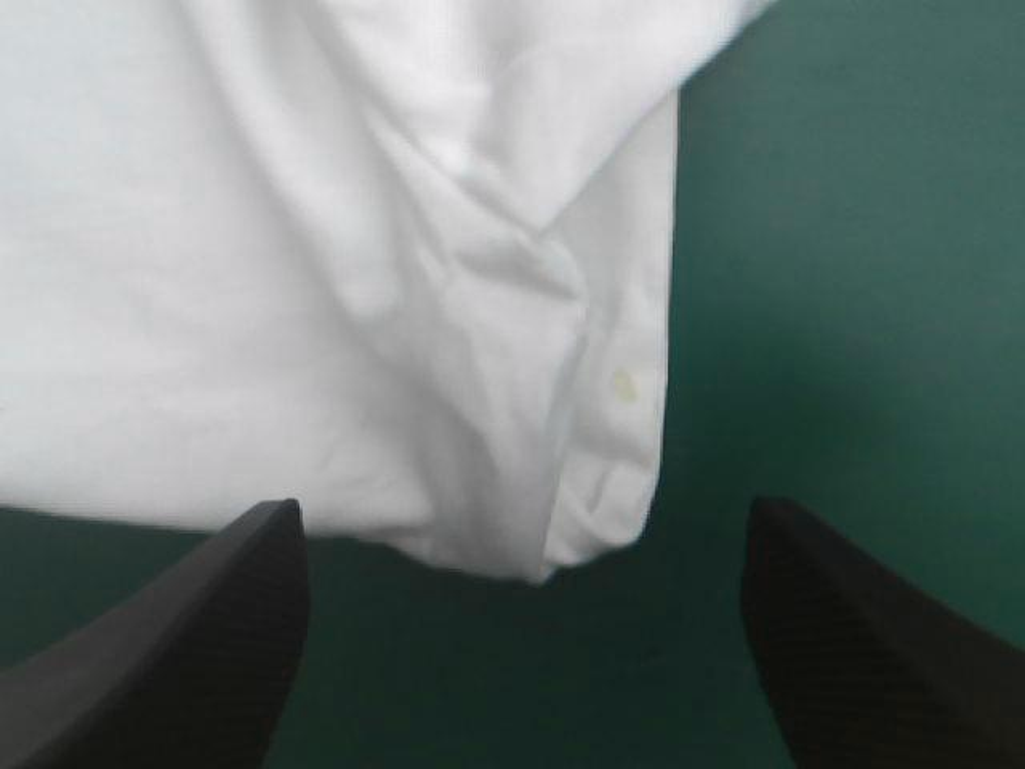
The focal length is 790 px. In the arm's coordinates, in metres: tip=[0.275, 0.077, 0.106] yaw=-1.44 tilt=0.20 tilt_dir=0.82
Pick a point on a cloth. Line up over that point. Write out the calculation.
Cloth: pixel (337, 249)
Going straight down, the gripper lands at: (532, 506)
Gap right in the image ~ -0.029 m
Gap up in the image ~ 0.045 m
Image right, in the arm's axes = (cos(yaw), sin(yaw)) = (cos(-1.44), sin(-1.44)) = (0.130, -0.991)
Image up, in the arm's axes = (-sin(yaw), cos(yaw)) = (0.991, 0.130)
Move = gap right * image right + gap up * image up = -0.029 * (0.130, -0.991) + 0.045 * (0.991, 0.130) = (0.041, 0.035) m
New position = tip + move = (0.275, 0.077) + (0.041, 0.035) = (0.316, 0.112) m
Length of the move = sqrt(0.041**2 + 0.035**2) = 0.054 m
Lined up already (within 0.02 m)? 0.054 >= 0.02, so no
